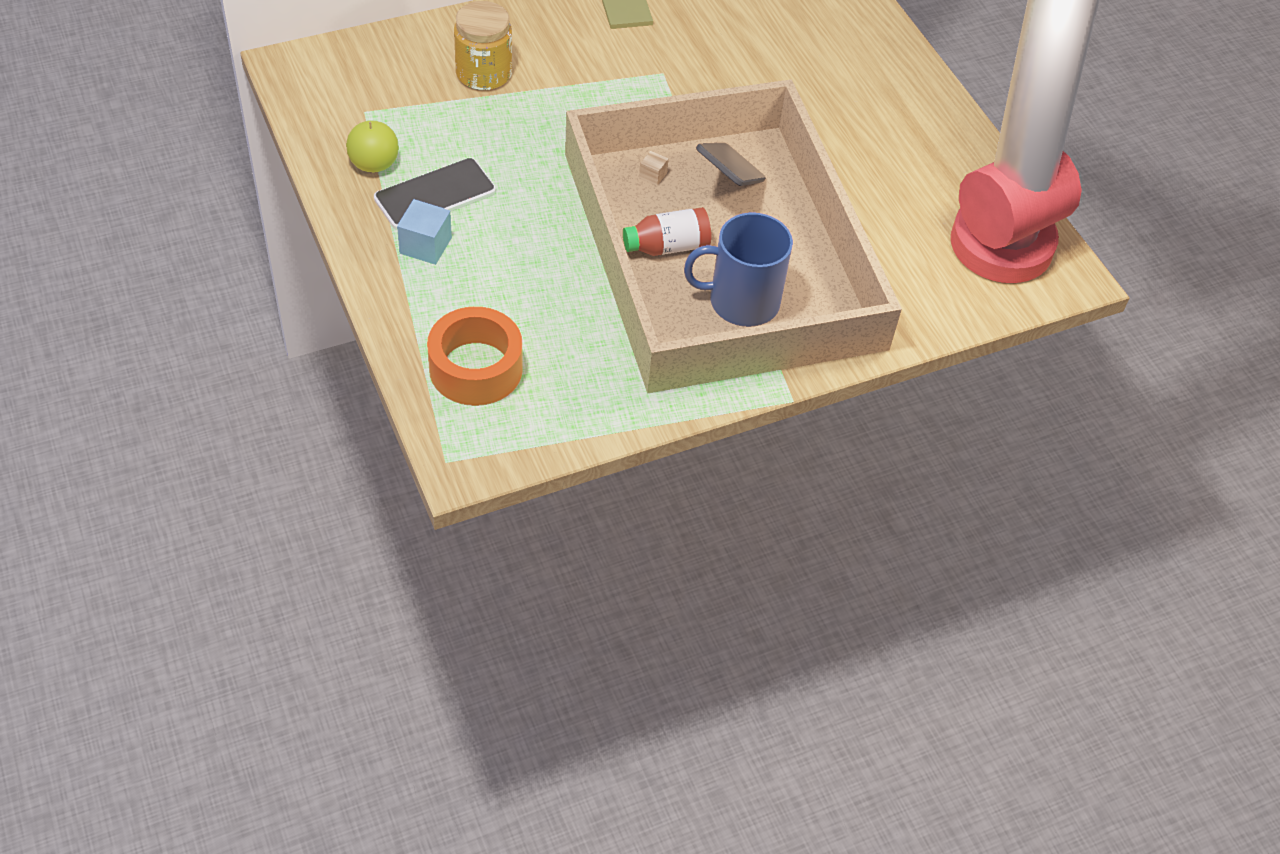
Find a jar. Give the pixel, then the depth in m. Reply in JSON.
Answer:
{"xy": [483, 45], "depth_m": 2.045}

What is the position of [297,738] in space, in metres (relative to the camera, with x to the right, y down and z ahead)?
(-0.485, 0.441, 2.242)

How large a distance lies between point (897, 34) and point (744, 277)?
611 millimetres

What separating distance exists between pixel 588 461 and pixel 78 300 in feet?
4.32

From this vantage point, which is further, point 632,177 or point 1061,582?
point 1061,582

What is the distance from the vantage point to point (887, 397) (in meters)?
2.68

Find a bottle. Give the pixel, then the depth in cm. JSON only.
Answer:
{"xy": [669, 232], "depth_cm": 191.1}

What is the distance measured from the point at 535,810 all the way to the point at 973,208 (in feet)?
3.31

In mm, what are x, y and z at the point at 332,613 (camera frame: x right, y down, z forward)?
(-459, 279, 2364)

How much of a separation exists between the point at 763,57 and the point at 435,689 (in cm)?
101.4

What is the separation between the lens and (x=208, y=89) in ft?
9.90

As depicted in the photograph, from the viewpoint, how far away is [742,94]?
2030 millimetres

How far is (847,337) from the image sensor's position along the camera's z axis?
183.9 cm

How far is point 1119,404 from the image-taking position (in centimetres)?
269.8

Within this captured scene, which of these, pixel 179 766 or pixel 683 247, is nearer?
pixel 683 247

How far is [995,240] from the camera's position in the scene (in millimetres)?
1912

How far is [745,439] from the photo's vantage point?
2.60 meters

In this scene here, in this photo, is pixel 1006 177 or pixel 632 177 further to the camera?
pixel 632 177

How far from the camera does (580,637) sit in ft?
7.76
